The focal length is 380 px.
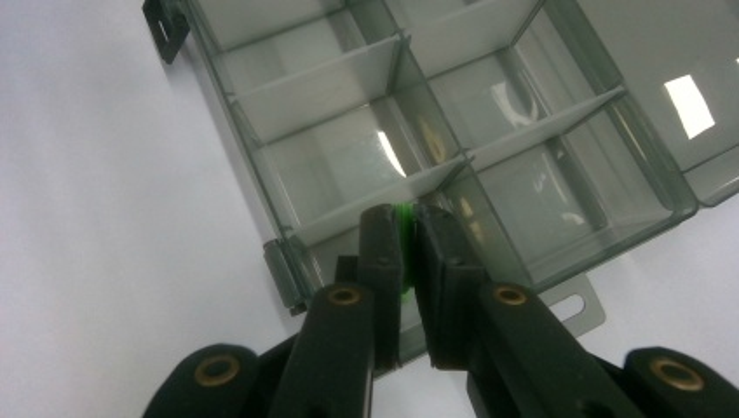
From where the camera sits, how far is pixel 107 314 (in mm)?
146

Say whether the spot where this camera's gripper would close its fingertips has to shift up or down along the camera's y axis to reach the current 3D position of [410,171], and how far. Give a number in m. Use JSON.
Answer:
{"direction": "up", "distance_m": 0.023}

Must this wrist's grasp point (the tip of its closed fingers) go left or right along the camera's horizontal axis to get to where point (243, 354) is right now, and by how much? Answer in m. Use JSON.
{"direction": "left", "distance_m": 0.028}

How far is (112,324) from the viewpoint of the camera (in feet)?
0.477

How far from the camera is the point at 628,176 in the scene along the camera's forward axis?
0.166 meters

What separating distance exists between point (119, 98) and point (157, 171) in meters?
0.039

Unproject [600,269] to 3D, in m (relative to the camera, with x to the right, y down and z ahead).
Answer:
(0.099, 0.026, 0.161)

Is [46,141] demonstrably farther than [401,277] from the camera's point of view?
Yes

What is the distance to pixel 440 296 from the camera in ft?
0.230

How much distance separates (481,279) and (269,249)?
0.256 ft

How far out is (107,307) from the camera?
0.147 meters

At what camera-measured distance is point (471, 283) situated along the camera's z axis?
69 millimetres

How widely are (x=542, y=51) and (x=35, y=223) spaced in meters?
0.232

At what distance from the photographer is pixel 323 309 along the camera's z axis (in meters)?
0.064

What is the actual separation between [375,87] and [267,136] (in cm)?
4.9

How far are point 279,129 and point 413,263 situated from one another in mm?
92

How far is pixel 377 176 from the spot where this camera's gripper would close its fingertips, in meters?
0.054

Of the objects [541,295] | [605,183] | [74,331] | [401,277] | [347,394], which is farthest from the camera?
[605,183]

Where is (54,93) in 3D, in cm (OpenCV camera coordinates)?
(-13.6, -5.0, 16.3)

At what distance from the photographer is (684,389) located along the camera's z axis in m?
0.050

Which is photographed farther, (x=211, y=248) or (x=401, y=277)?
(x=211, y=248)

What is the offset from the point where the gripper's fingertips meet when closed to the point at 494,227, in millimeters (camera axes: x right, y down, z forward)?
(33, 0, 13)

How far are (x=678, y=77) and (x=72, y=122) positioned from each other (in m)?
0.275

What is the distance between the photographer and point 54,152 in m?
0.157

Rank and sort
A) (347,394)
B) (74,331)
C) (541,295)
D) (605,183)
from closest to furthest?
(347,394), (541,295), (74,331), (605,183)

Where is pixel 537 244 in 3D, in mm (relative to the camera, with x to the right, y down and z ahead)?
(72, 15, 160)

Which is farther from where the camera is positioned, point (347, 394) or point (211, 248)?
point (211, 248)
